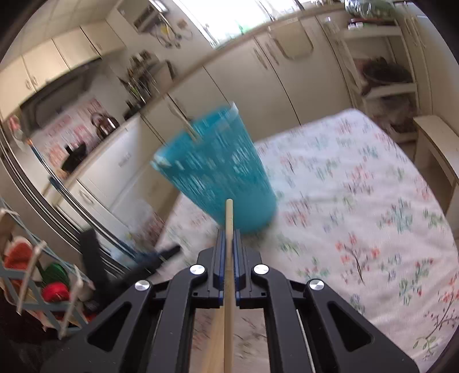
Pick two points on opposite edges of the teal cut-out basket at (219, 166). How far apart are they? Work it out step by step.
Physical size: about 10.6 cm
Edge pixels: (185, 195), (259, 158)
Size in the image = sqrt((259 - 185)^2 + (195 - 158)^2) = 83 px
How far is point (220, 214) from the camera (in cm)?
23.7
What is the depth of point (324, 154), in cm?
27.6
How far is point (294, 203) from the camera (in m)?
0.245
